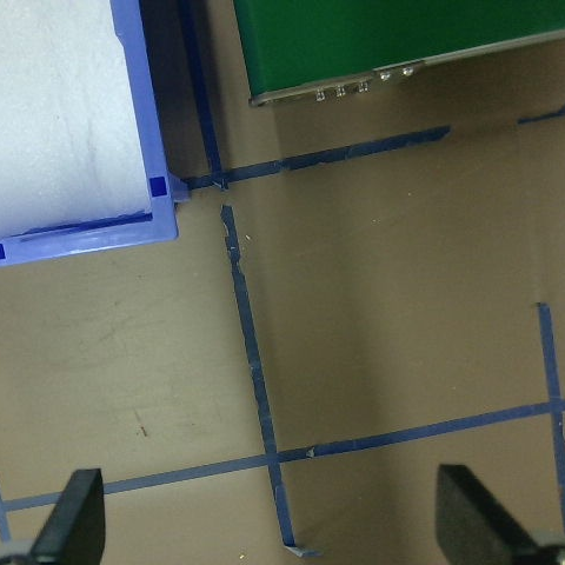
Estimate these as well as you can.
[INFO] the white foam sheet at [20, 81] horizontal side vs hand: Left
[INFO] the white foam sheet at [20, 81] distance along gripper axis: 10 in
